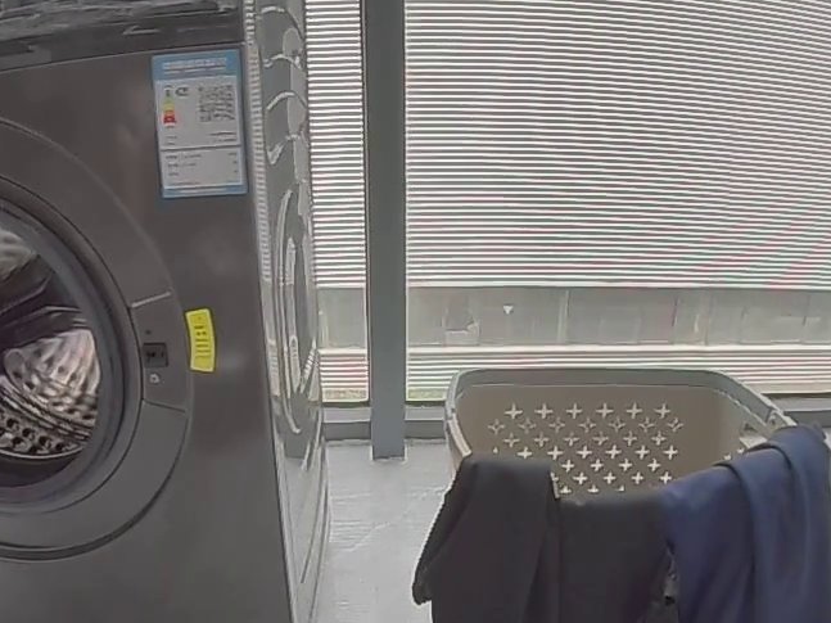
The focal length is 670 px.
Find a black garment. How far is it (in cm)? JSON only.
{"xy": [483, 579], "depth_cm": 59.6}
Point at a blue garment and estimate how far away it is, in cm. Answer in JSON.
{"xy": [758, 518], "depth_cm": 56.2}
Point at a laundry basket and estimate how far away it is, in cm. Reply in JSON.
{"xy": [604, 429], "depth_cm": 84.5}
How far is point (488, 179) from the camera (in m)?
1.268
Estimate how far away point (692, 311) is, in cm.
137.9
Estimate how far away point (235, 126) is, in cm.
48.3
